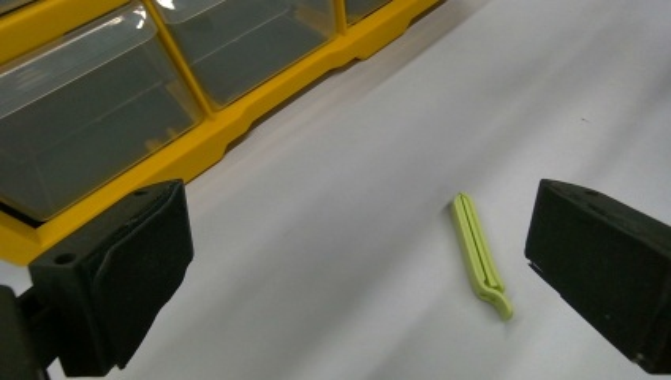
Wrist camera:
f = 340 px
| camera range to the spot at pixel (350, 330) | 16.7 cm. |
| the spot at pixel (485, 48) depth (from camera) | 27.6 cm. |
| depth gap the spot at pixel (451, 138) vs the spot at pixel (89, 250) | 16.7 cm. |
| depth of the spot at pixel (318, 333) | 16.8 cm. |
| depth margin the spot at pixel (280, 189) over the spot at pixel (424, 319) | 5.4 cm. |
| est. distance the spot at pixel (424, 319) to the spot at pixel (89, 250) | 14.6 cm. |
